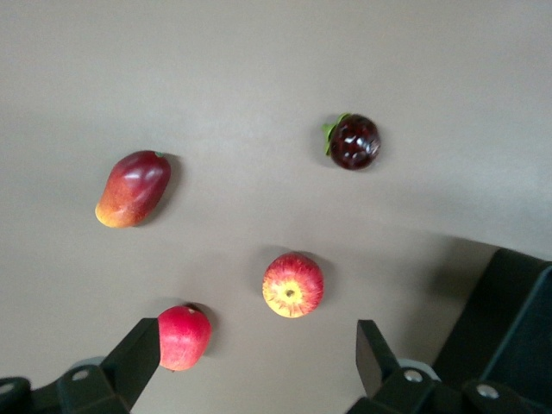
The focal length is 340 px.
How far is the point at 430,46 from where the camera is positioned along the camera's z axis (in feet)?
1.250

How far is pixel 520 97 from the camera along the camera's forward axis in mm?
374

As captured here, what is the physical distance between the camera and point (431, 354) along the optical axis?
1.411ft

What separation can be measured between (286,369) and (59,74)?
0.513 metres

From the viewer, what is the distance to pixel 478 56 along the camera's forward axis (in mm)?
375

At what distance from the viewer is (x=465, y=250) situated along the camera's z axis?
1.333 ft

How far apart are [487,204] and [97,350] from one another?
1.908ft

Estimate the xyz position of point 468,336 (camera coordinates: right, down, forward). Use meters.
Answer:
(0.216, 0.143, 0.377)

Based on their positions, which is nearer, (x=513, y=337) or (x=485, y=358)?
(x=485, y=358)

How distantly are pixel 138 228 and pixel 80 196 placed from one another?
9.8cm

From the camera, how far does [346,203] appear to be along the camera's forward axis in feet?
1.377

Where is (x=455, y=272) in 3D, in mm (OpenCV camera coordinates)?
(219, 77, 412)

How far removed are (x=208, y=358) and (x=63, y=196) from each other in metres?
0.314

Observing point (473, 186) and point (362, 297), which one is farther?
point (362, 297)

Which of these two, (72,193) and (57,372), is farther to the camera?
(57,372)

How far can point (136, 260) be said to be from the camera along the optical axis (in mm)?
475

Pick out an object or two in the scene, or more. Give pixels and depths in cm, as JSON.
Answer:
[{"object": "red-and-yellow mango", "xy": [133, 187], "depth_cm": 40.2}]

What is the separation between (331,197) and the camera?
0.421 m
